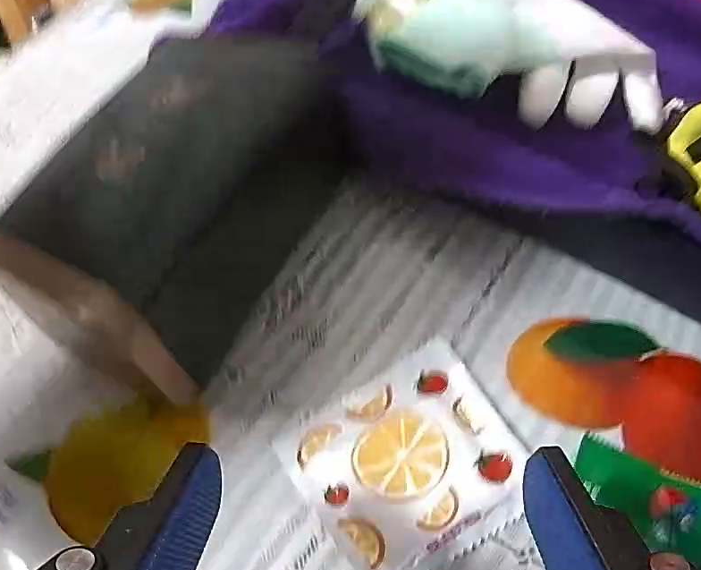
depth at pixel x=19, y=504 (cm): 16
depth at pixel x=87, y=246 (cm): 14
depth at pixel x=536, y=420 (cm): 16
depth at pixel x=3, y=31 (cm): 86
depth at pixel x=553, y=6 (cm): 23
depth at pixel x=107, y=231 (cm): 14
